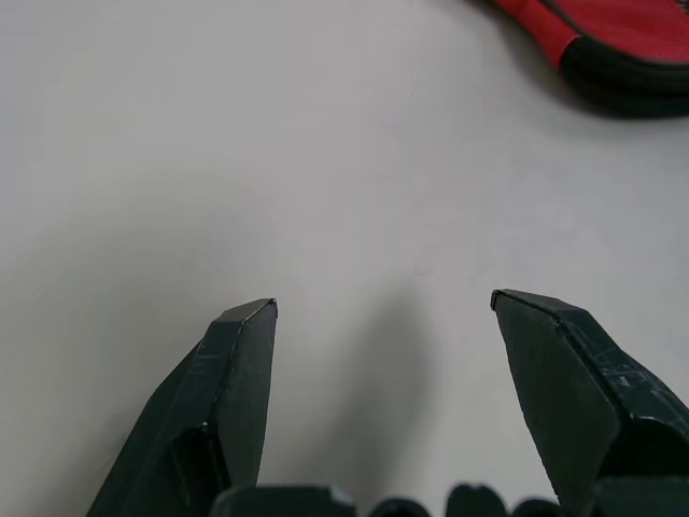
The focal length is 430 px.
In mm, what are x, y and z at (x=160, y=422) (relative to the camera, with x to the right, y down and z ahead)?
(-27, 23, 61)

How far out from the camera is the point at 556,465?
2.91 inches

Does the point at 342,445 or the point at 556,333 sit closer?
the point at 556,333

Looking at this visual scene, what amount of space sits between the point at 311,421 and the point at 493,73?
0.173 meters

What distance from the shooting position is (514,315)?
9.4 cm

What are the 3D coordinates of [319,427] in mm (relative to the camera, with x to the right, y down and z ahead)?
(-7, 45, 115)

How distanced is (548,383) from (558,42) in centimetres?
18.0

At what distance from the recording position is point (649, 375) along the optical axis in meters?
0.065

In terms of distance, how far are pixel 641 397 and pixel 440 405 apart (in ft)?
0.211

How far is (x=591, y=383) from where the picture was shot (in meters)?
0.065

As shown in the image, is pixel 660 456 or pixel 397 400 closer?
pixel 660 456

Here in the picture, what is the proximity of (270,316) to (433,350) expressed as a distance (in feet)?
0.182

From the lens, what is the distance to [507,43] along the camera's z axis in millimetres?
207

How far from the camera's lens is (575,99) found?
0.634 feet

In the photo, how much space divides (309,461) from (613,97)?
0.199m

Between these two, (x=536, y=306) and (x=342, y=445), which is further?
(x=342, y=445)

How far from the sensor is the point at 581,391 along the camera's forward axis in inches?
2.65

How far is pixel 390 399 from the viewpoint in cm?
12.0

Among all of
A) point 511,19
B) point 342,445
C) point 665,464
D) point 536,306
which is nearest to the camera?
point 665,464

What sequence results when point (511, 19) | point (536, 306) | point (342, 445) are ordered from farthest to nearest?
point (511, 19) > point (342, 445) > point (536, 306)

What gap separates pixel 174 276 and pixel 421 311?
0.078 m

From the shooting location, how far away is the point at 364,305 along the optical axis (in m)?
0.133

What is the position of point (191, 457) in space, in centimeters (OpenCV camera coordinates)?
(-2.2, 2.8, 6.0)
